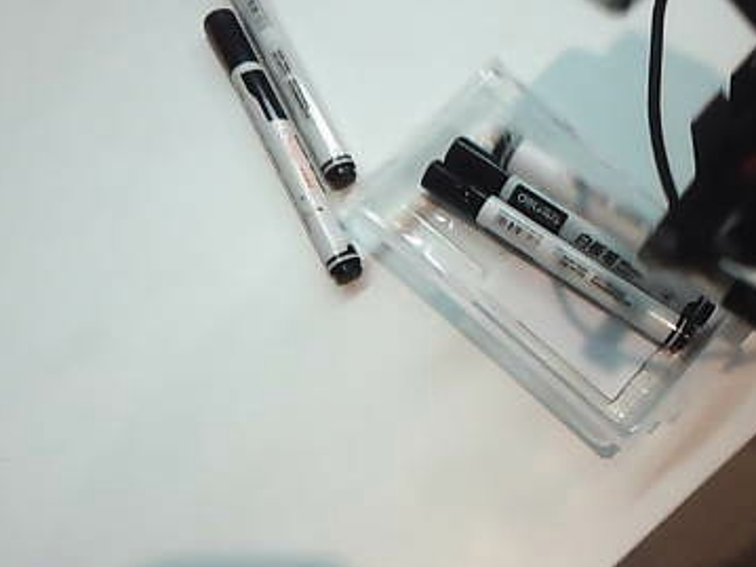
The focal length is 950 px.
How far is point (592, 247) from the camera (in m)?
0.439
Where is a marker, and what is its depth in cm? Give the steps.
Position in the image: (230, 43)
Edges: (213, 11), (351, 279)
Span in the image = √((351 − 213)² + (279 − 11)²) = 301 px
Real span ≈ 14.6 cm
Depth = focal length × real span / span in the image = 950 × 14.6 / 301 = 46.1 cm
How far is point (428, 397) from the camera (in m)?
0.430
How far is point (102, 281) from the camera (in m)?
0.428
